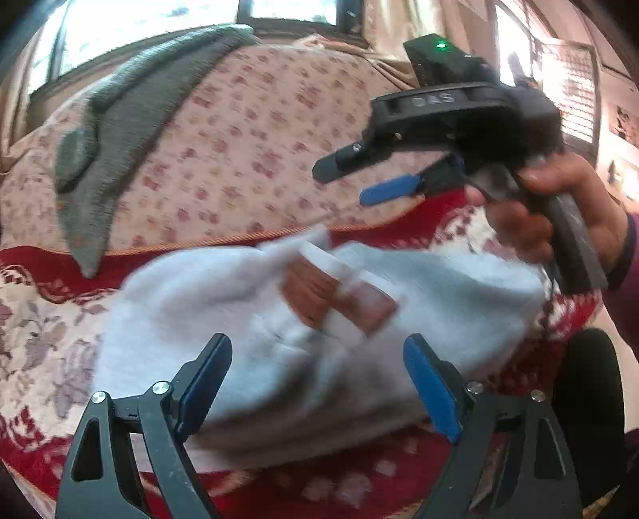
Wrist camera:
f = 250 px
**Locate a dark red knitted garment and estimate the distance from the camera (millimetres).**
I can't answer that: there isn't a dark red knitted garment in the photo.

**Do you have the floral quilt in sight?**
yes

